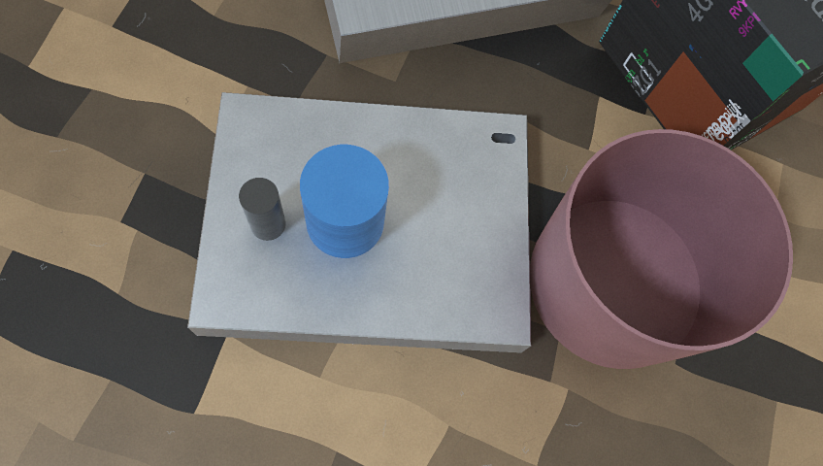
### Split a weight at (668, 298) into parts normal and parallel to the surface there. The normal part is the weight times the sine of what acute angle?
90 deg

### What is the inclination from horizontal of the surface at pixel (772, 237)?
88 deg

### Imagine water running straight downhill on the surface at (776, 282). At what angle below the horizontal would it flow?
89 deg

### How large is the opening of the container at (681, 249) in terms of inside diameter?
8.1 cm

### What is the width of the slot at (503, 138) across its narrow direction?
0.5 cm

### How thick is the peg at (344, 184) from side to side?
3.3 cm

